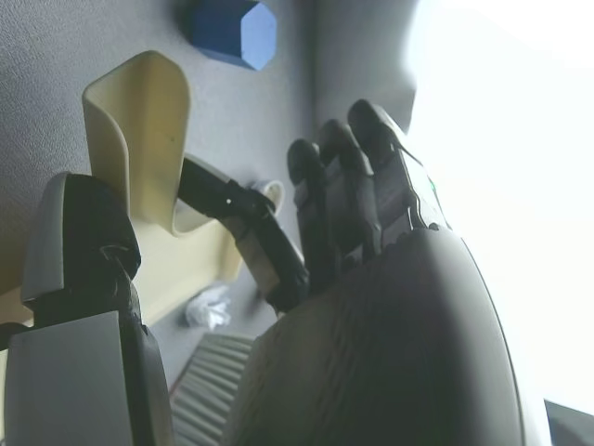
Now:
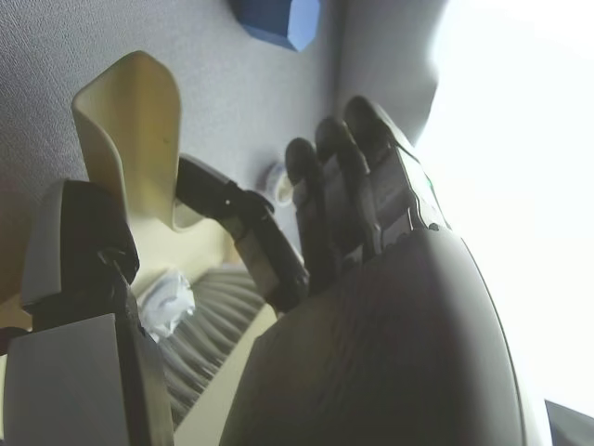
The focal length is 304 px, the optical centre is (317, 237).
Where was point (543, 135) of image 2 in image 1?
[531, 133]
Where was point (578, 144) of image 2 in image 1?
[570, 140]
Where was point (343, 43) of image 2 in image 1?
[316, 54]
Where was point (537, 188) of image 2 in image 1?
[531, 188]
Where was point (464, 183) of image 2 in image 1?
[454, 188]
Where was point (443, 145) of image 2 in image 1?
[428, 151]
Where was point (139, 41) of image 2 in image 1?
[76, 75]
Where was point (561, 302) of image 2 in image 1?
[567, 303]
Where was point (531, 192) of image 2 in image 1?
[525, 193]
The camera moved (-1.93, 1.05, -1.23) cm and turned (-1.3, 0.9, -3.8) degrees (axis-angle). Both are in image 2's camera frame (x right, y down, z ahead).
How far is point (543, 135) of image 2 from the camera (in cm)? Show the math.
Match in image 1: (531, 133)
Lens distortion: small
With the camera's turn undone = (531, 133) rotated by (1.3, -0.9, 3.8) degrees = (532, 141)
Parallax in x = 532 - 543 = -11 px
Pixels from centre = 532 - 317 = 215 px
Depth = (focal length × move right - pixels from centre × move ahead) / parallax = (304 × (-1.93) - 215 × (-1.23)) / (-11) = (-586.72 - (-264.45)) / (-11) = -322.27 / (-11) = 29.3 cm
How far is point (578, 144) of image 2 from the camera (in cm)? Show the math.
Match in image 1: (570, 140)
Lens distortion: small
With the camera's turn undone = (570, 140) rotated by (1.3, -0.9, 3.8) degrees = (570, 150)
Parallax in x = 570 - 578 = -8 px, too small to triangulate
Depth by eye ≈ 28.2 cm
